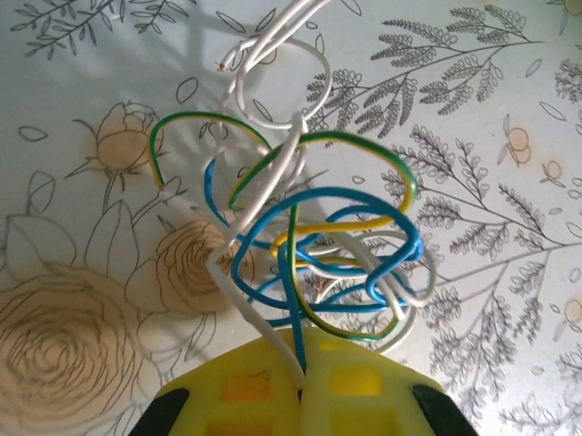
**Question:** What depth would a depth sensor at the camera report for the spot at pixel (189,145), in cm? Leave out the unit.
**Answer:** 9.8

**Question:** Give an estimate of the distance between the spot at pixel (441,149) and the flowered table at (510,109). (Unit: cm) Leave out the unit.
**Answer:** 3.6

**Question:** In this picture, how far from the camera is the flowered table at (510,109), in cm? Leave out the unit.
**Answer:** 13.1

**Question:** Tell me the distance from the camera to the spot at pixel (109,89). (Unit: cm) Leave out the unit.
**Answer:** 9.3

**Question:** how far between the spot at pixel (559,238) and the spot at pixel (510,203)
(Unit: cm) Leave out the unit.
**Answer:** 2.7

